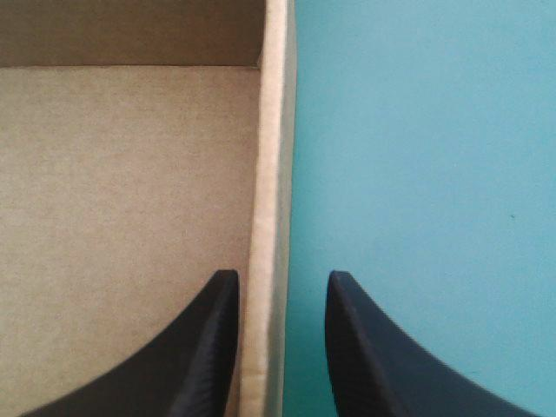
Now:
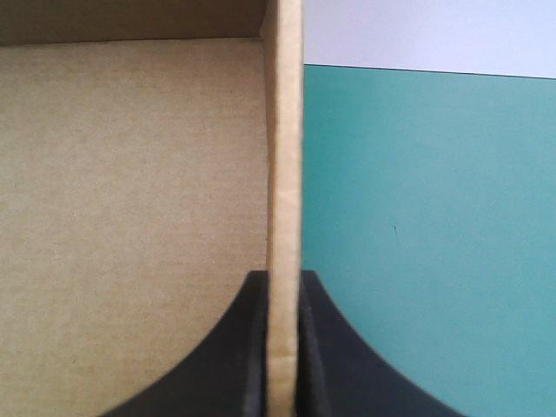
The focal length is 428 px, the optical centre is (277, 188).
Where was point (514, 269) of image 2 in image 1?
out of view
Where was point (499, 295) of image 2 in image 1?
out of view
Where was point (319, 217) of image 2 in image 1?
[329, 182]
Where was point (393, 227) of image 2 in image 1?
[504, 213]
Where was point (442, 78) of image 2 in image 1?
out of view
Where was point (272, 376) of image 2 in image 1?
moved
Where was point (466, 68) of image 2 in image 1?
out of view
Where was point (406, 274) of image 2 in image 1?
[538, 336]
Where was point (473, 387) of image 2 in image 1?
out of view
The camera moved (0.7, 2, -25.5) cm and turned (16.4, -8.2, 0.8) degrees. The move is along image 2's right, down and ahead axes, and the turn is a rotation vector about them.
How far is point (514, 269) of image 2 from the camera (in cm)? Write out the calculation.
Same point in image 1: out of view, so can't triangulate
Estimated depth: about 36.5 cm
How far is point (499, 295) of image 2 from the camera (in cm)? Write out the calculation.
Same point in image 1: out of view, so can't triangulate
Estimated depth: about 35.6 cm
